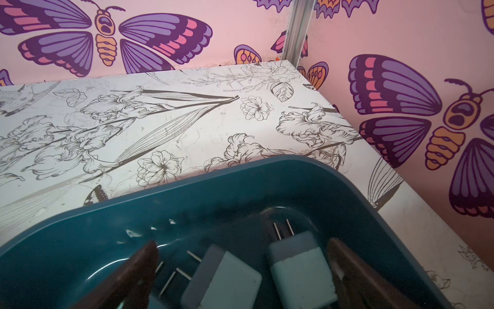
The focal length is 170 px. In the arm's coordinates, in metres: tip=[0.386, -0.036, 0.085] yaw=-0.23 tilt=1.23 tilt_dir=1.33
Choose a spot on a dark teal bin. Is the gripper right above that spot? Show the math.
Dark teal bin: at (222, 207)
Going straight down, the gripper lands at: (242, 272)
Error right in the picture ≈ -0.019 m
Error up in the picture ≈ 0.048 m
Picture right, in the arm's axes = (cos(yaw), sin(yaw)) = (cos(-0.23), sin(-0.23)) = (0.974, -0.228)
Picture up, in the arm's axes = (-sin(yaw), cos(yaw)) = (0.228, 0.974)
Move = error right * picture right + error up * picture up = -0.019 * (0.974, -0.228) + 0.048 * (0.228, 0.974) = (-0.008, 0.051) m
Goal = tip + move = (0.386, -0.036) + (-0.008, 0.051) = (0.378, 0.015) m
Distance to move = sqrt((-0.008)^2 + 0.051^2) = 0.052 m
Lined up (within 0.02 m)? 0.052 >= 0.02, so no
